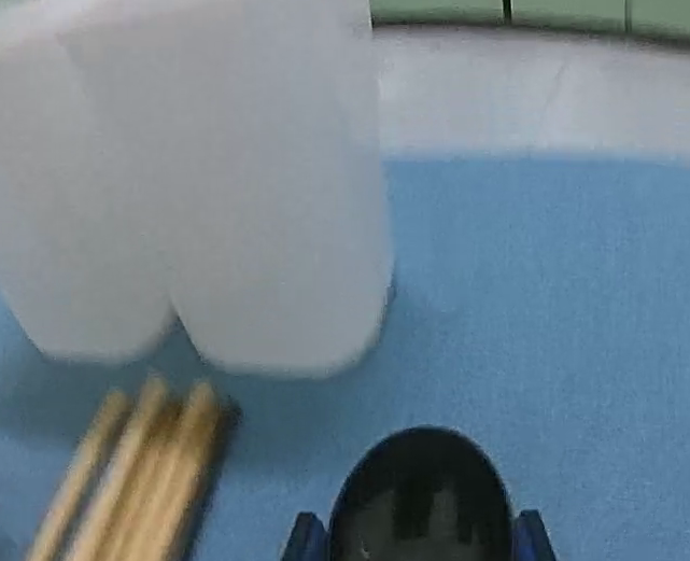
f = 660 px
How far is the glossy black spoon at (417, 541) from me, looking through this camera? Reply in plain English.
Estimated at 112 mm.
Which of these is closer to the viewer: the spot at pixel (480, 178) or the spot at pixel (300, 491)? Reply in plain English.
Pretty sure it's the spot at pixel (300, 491).
farther from camera: the spot at pixel (169, 270) or the spot at pixel (267, 529)? Reply in plain English.
That would be the spot at pixel (169, 270).
